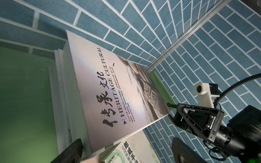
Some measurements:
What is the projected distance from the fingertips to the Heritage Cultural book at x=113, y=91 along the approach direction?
Along where the gripper points, the separation between its tips and the Heritage Cultural book at x=113, y=91 is 7.3 cm.
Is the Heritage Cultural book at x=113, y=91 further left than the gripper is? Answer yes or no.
Yes
